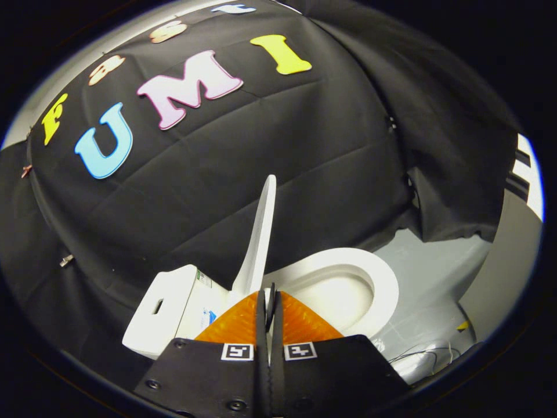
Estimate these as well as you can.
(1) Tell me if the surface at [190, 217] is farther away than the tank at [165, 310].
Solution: Yes.
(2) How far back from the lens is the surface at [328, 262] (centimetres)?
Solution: 50.8 cm.
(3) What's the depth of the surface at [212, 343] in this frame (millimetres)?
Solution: 59 mm.
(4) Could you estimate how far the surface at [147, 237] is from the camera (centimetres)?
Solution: 68.6 cm.
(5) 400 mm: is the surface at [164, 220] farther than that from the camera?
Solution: Yes.
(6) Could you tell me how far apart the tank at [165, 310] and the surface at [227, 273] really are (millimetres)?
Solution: 487 mm.
